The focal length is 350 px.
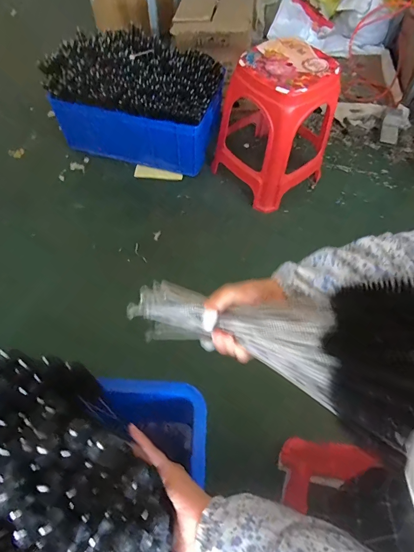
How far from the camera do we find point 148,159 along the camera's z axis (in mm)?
1422

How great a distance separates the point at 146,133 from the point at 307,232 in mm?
708

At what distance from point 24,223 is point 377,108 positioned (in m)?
1.557

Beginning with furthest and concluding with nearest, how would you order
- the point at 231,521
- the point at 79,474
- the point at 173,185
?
the point at 173,185 > the point at 79,474 > the point at 231,521

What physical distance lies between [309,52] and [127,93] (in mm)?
603

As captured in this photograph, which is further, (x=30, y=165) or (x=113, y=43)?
(x=30, y=165)

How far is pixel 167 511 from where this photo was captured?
13.40 inches

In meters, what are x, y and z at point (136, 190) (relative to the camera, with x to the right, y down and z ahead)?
(-0.285, -0.345, 1.412)

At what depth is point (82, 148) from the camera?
4.652 ft

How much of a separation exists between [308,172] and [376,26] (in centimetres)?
100.4

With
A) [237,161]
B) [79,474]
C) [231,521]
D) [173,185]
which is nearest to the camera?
[231,521]

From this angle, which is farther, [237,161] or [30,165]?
[30,165]

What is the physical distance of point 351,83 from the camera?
64.41 inches

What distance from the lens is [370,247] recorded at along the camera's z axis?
37.7 centimetres

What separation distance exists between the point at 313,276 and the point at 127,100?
1076 mm

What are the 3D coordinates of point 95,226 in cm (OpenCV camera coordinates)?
(-42.6, -18.8, 133.4)

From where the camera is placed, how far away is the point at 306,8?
1651mm

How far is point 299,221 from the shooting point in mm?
1311

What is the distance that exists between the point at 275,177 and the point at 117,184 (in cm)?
64.0

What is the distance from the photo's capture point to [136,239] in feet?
4.155

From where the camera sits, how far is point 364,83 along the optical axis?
1.624 m

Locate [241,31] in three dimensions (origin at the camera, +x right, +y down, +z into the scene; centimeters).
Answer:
(12.1, -86.0, 122.7)

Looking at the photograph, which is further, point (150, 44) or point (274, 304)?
point (150, 44)
